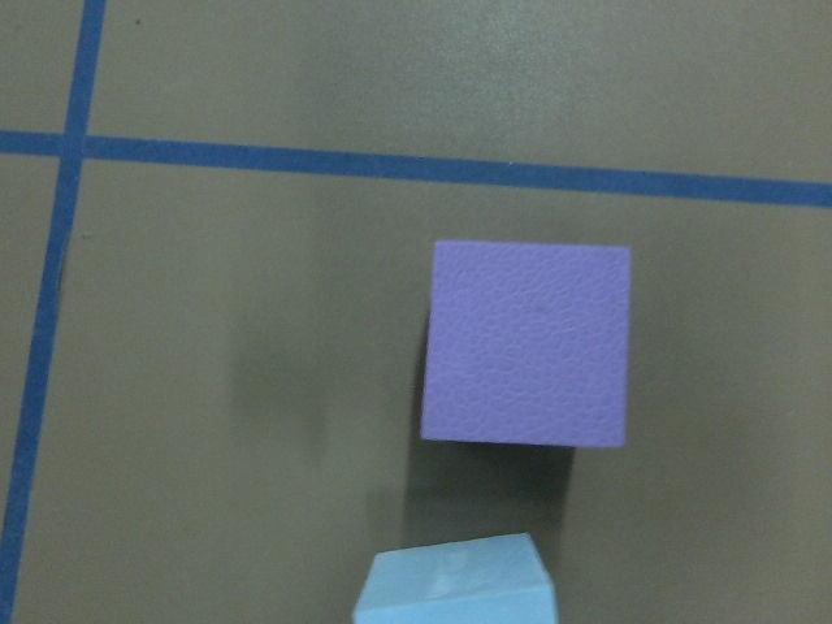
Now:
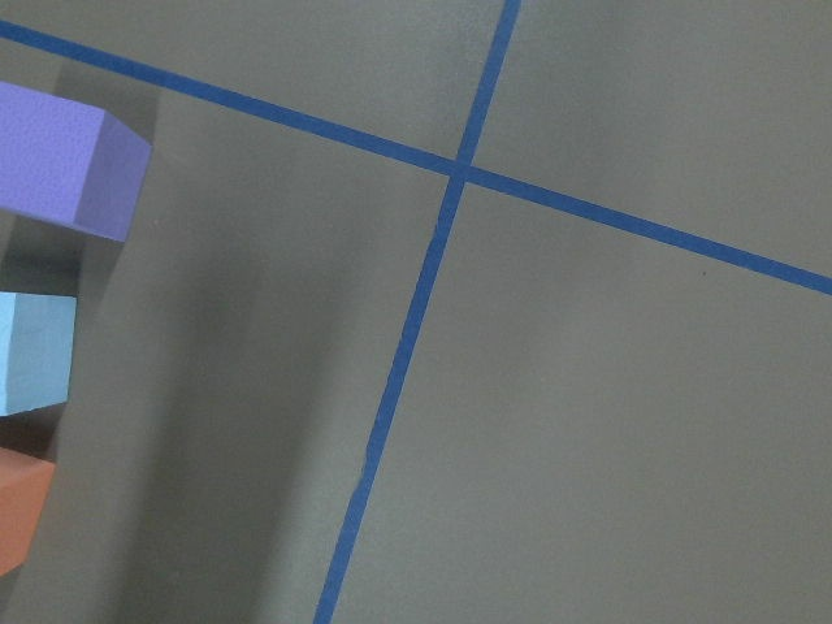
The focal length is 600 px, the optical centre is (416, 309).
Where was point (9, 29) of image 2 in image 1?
[326, 160]
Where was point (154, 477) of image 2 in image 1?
out of view
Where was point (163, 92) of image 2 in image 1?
[562, 199]
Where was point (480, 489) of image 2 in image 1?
out of view
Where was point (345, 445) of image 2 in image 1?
out of view
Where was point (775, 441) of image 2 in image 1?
out of view
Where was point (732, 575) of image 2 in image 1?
out of view
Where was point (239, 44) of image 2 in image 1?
[652, 107]
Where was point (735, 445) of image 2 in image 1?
out of view
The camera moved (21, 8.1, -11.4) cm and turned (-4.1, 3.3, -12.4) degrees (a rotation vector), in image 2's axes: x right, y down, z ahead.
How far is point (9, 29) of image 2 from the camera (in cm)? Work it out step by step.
In image 1: (326, 160)
Lens distortion: small
Without the rotation = (326, 160) rotated by (4.1, -3.3, 12.4) degrees = (328, 92)
Disparity in x = 328 - 9 = 319 px
Pixels from centre = 328 - 416 = -88 px
Depth = (focal length * move right - pixels from centre * move ahead) / disparity = (600 * 21 - (-88) * (-11.4)) / 319 = (12600 - 1003.2) / 319 = 11596.8 / 319 = 36.4 cm
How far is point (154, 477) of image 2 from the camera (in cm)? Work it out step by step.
In image 1: out of view, so can't triangulate
Depth ≈ 35.7 cm
